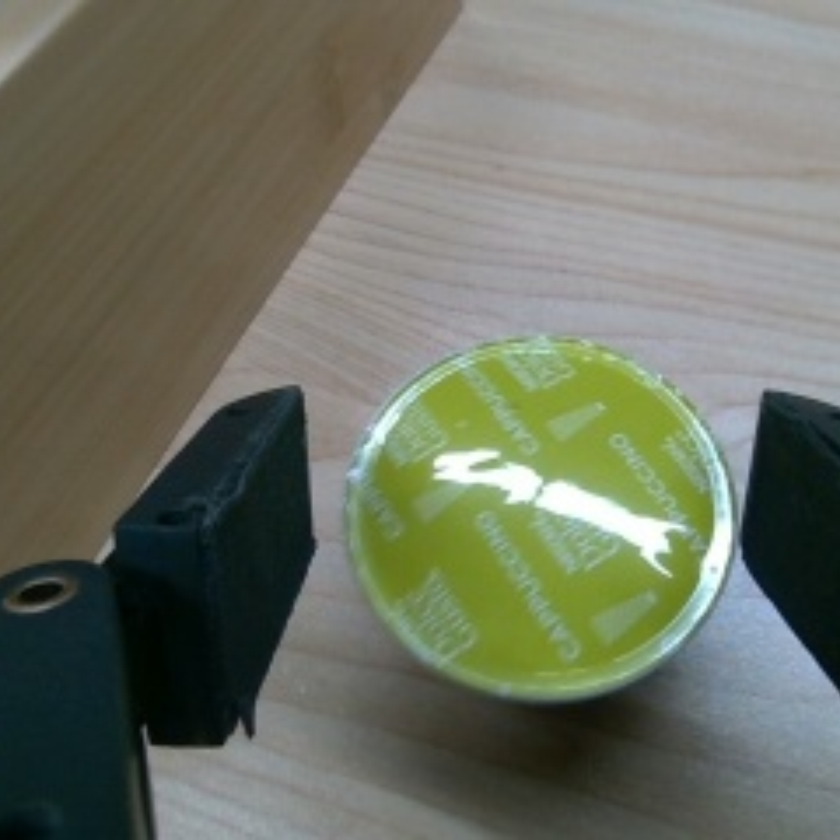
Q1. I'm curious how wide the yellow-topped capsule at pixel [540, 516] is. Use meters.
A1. 0.053 meters.

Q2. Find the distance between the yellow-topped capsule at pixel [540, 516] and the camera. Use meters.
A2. 0.103 meters.

